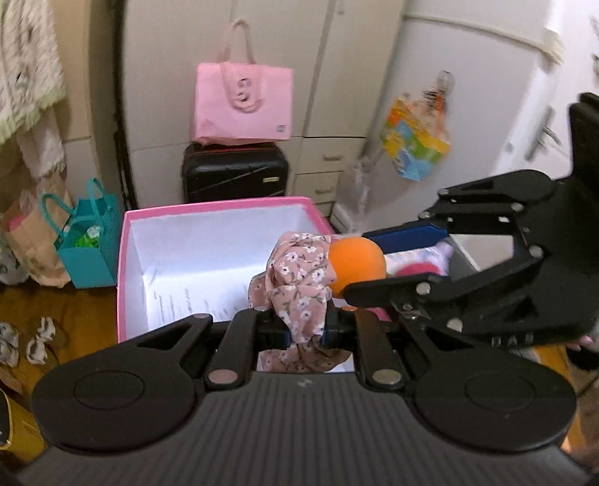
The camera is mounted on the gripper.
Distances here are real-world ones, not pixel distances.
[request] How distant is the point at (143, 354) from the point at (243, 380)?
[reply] 1.2 inches
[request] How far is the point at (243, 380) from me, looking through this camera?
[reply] 2.2 inches
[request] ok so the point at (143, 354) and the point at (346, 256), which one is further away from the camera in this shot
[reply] the point at (346, 256)
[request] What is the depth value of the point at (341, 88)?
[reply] 41.5 inches
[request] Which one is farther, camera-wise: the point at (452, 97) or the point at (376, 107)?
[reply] the point at (376, 107)
